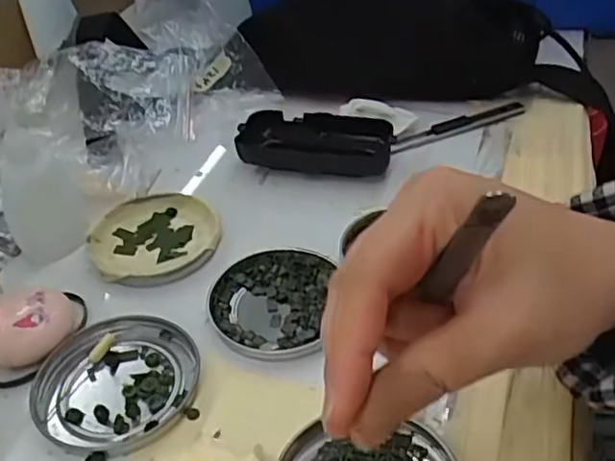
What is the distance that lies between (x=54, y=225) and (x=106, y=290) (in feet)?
0.19

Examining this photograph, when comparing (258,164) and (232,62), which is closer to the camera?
(258,164)

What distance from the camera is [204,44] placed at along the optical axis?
59.4 centimetres

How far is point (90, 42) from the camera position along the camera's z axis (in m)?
0.54

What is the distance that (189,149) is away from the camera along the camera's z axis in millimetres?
497

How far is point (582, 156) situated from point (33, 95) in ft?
1.46

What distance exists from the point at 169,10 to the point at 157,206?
39.3 cm

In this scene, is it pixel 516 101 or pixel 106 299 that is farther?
pixel 516 101

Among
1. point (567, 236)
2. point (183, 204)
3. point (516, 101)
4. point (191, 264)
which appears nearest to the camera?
point (567, 236)

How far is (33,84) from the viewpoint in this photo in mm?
546

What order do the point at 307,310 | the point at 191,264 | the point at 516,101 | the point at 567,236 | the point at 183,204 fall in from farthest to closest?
the point at 516,101, the point at 183,204, the point at 191,264, the point at 307,310, the point at 567,236

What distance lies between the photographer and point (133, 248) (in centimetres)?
40.8

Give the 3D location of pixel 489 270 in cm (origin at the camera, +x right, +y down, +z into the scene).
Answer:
(5.7, 1.2, 19.9)

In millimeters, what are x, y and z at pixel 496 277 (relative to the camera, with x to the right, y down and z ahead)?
(59, 15, 198)

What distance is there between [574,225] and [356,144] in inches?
10.40

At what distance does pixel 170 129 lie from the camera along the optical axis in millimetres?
506

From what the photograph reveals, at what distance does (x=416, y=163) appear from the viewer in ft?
1.59

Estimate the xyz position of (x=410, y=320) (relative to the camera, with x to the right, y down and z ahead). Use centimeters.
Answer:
(3.6, 3.2, 22.5)

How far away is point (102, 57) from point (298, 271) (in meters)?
0.28

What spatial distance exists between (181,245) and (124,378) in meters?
0.11

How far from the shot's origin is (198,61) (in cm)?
58.9

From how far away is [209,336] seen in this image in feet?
1.13

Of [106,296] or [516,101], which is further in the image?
[516,101]
